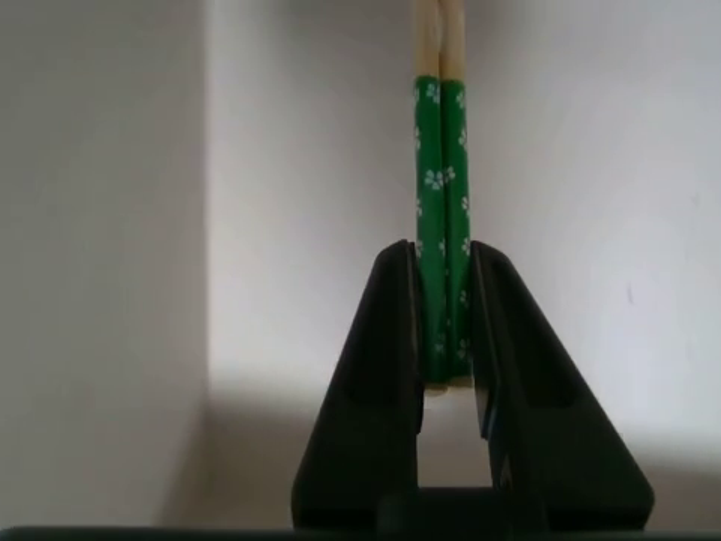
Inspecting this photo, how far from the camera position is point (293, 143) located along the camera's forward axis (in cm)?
21.9

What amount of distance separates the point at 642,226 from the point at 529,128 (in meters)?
0.068

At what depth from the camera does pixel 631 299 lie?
222 mm

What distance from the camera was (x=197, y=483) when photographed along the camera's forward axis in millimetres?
284

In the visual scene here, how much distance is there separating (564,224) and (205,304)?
6.98 inches

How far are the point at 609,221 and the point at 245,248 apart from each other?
169 mm

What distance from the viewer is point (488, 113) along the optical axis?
0.657 feet

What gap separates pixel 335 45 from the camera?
0.200 meters

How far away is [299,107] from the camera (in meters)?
0.212

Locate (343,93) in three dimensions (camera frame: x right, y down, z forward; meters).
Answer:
(-0.007, -0.074, 0.207)

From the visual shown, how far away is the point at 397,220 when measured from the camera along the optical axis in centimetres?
22.7

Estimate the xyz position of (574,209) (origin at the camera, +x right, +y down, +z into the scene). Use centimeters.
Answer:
(9.5, -2.7, 21.1)

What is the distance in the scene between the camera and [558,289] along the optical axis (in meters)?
0.226

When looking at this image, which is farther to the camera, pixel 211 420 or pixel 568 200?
pixel 211 420

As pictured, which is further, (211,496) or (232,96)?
(211,496)

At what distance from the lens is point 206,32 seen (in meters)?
0.206

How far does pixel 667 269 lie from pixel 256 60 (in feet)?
0.668

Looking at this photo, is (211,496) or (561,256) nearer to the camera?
(561,256)

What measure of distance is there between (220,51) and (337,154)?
63mm

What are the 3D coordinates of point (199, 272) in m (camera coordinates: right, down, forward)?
(-0.077, 0.001, 0.246)

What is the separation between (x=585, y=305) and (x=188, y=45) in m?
0.208
